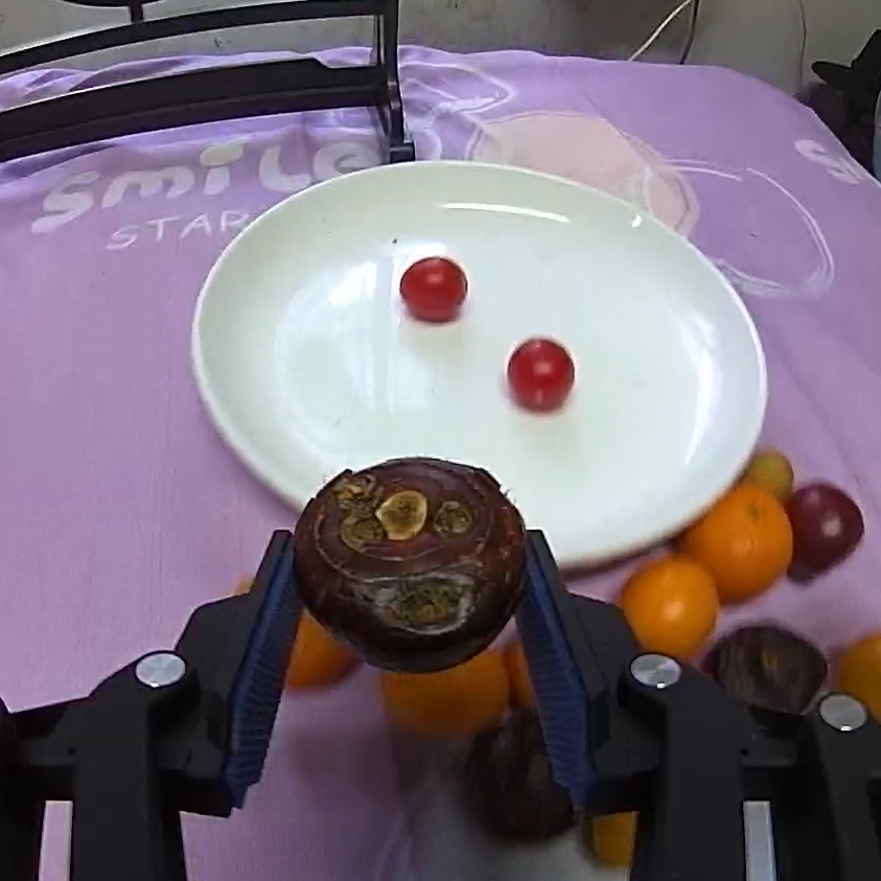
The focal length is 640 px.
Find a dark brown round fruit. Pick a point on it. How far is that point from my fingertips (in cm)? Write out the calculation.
Where the fingertips would meet: pixel (403, 558), depth ≈ 13.1 cm
Dark brown round fruit: pixel (409, 559), depth ≈ 10.3 cm
Forward = object depth - fingertip depth = 10.3 - 13.1 = -2.8 cm
Right of the fingertips ≈ 0.1 cm
Down from the fingertips ≈ -0.7 cm
Total distance = √(forward² + right² + down²) = √((-2.8)² + 0.1² + (-0.7)²) = 2.9 cm
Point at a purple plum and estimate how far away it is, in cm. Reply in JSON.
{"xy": [821, 525], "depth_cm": 20.9}
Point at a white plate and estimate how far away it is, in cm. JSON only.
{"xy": [309, 372], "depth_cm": 28.3}
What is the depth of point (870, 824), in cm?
4.3
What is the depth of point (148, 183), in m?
0.393
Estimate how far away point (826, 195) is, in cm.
41.2
